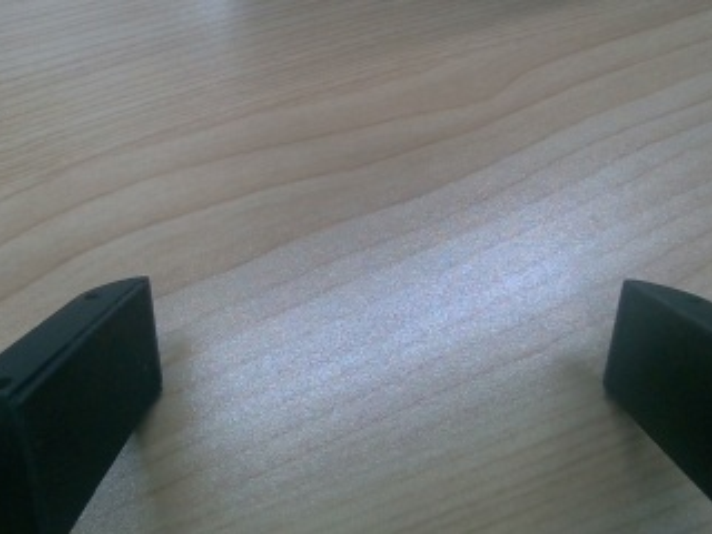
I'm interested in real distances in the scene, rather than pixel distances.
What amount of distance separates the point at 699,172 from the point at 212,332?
5.00 inches

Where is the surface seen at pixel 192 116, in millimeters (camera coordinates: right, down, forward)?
(-45, -41, 130)

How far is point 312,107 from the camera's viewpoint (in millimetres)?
133

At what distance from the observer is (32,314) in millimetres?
103

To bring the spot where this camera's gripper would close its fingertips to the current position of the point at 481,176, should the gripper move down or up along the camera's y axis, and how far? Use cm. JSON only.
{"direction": "up", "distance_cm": 3.0}

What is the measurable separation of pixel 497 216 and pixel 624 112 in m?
0.053

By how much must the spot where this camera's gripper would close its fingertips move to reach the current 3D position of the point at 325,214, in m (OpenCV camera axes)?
(-0.013, -0.020, 0.003)

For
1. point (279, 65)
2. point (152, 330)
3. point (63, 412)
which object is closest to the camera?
point (63, 412)

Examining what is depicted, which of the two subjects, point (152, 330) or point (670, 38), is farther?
point (670, 38)

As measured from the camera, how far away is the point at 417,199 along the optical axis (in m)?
0.120

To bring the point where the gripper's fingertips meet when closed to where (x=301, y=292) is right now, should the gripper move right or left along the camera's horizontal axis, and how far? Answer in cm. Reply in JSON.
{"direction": "left", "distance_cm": 1.8}

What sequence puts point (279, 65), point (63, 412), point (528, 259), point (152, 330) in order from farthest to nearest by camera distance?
point (279, 65), point (528, 259), point (152, 330), point (63, 412)

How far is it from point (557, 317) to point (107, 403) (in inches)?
3.50

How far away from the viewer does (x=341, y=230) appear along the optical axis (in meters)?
0.115

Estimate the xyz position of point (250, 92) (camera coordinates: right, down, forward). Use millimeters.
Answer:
(-30, -49, 135)

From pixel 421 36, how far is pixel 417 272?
3.16 inches

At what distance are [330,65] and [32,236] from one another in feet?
0.299

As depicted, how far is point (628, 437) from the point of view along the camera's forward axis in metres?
0.095

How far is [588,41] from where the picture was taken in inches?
5.82

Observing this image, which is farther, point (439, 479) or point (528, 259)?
point (528, 259)

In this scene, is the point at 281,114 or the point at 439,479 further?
the point at 281,114

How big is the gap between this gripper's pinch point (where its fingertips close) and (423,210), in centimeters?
2.4

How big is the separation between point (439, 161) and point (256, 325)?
62 millimetres

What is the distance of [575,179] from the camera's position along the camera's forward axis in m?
0.124

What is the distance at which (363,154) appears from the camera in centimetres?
12.5

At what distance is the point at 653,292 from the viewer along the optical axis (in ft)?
0.246

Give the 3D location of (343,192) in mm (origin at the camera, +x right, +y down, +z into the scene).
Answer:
(-3, -18, 120)
